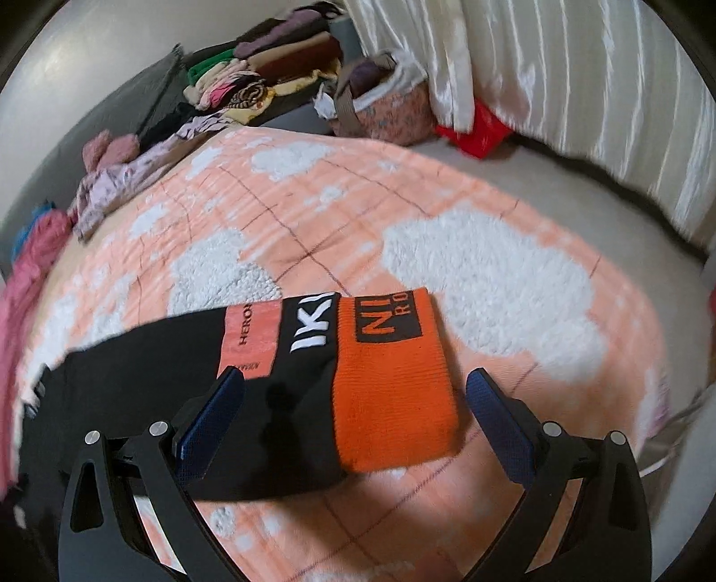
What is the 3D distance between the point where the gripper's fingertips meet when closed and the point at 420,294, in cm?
4.9

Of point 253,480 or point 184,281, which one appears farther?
point 184,281

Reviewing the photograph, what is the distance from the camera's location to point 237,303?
165 millimetres

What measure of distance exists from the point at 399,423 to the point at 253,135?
1.746 feet

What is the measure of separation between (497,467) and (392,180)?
0.202 m

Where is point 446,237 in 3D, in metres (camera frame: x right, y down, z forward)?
(0.055, -0.035, 0.159)

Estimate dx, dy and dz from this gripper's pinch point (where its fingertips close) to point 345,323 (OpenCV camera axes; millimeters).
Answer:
(-6, -23, 2)

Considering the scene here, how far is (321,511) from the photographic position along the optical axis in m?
0.090

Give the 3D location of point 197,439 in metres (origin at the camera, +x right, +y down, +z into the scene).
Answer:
(-0.048, 0.044, 0.065)

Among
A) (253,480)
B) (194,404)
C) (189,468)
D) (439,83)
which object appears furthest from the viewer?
(439,83)

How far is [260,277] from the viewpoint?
17.3cm

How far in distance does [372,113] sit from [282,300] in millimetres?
1178

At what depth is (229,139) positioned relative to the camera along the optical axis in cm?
46.3

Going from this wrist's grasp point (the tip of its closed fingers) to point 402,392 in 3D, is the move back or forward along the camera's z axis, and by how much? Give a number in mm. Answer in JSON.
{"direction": "back", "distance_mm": 27}

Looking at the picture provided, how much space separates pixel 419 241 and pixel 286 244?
0.090m

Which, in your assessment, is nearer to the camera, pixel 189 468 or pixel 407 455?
pixel 189 468

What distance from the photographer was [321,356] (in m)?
0.121

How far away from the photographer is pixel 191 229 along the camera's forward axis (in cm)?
25.2

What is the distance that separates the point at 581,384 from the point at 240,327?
184 mm

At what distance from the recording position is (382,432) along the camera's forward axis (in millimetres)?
95

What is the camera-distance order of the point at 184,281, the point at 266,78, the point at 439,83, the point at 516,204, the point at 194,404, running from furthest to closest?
the point at 266,78 > the point at 439,83 > the point at 184,281 > the point at 516,204 > the point at 194,404

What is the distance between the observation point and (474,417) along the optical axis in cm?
10.1

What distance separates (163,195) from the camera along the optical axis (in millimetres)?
394

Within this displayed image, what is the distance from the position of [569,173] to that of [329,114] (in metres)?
1.140

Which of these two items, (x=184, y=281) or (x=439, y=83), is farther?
(x=439, y=83)

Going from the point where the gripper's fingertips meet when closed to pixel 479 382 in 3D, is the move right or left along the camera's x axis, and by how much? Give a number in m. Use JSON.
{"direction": "right", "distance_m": 0.047}

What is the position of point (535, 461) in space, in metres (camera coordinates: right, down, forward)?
(0.049, 0.046, 0.053)
